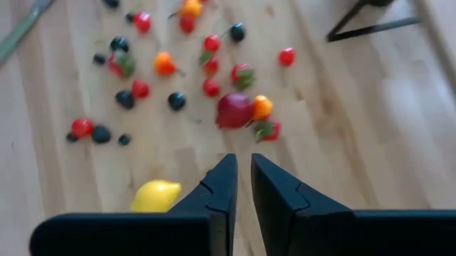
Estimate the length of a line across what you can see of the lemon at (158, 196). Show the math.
Physical span ≈ 5.2 cm
Opposite edges: (135, 196), (178, 196)
Span in pixels = 178 − 135 = 43 px
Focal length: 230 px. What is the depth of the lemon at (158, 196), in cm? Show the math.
Distance = focal length × physical span / span in pixels = 230 × 5.2 / 43 = 27.8 cm
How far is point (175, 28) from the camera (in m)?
0.353
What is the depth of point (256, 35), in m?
0.360
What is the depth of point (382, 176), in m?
0.333
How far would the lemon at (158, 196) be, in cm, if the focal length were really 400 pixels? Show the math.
Distance = focal length × physical span / span in pixels = 400 × 5.2 / 43 = 48.4 cm
